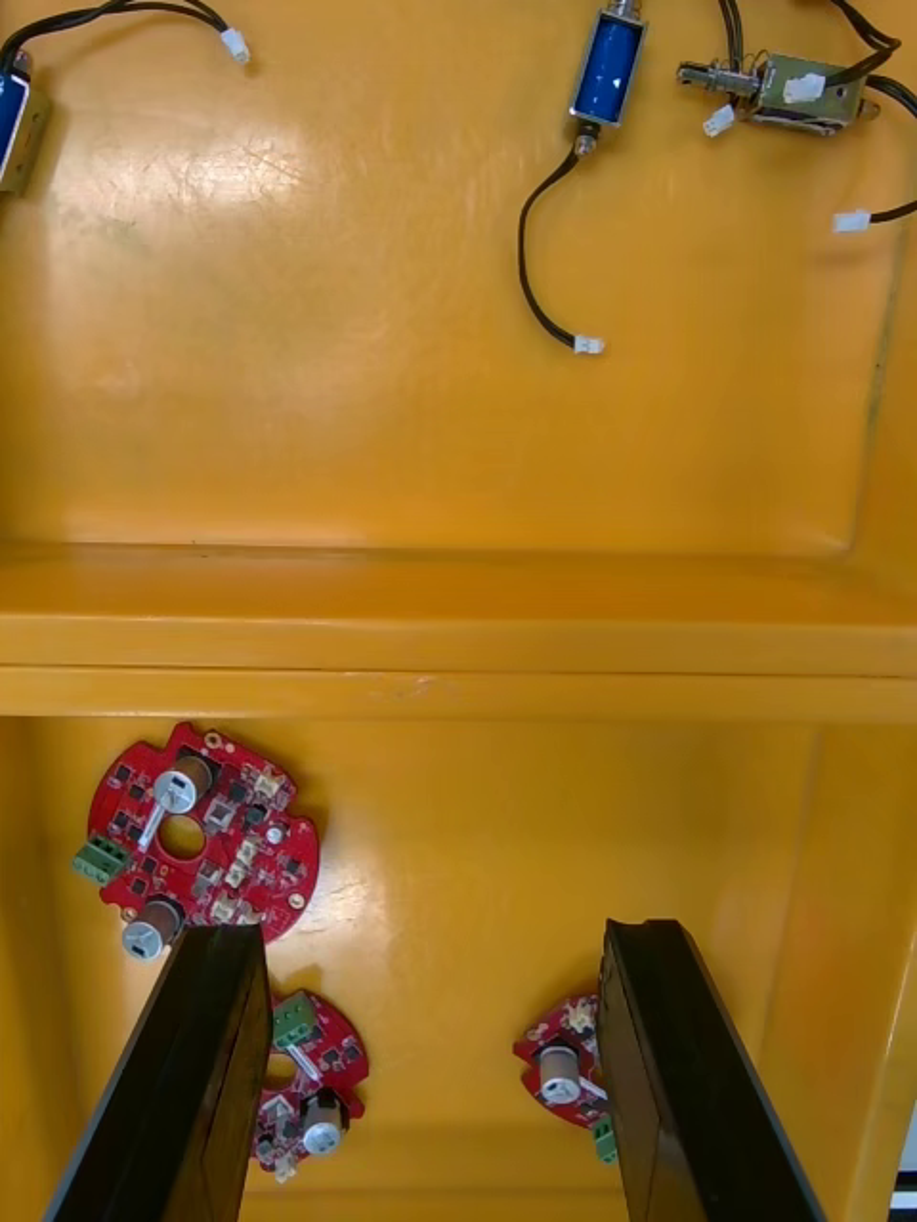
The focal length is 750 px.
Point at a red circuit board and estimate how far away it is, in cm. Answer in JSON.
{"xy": [247, 795], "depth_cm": 27.7}
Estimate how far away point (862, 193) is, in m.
0.236
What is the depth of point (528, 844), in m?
0.297
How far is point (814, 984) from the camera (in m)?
0.290
